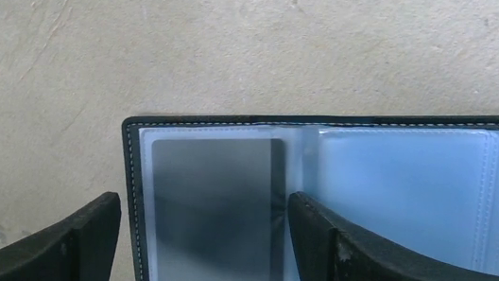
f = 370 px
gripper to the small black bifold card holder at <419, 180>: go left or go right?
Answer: Right
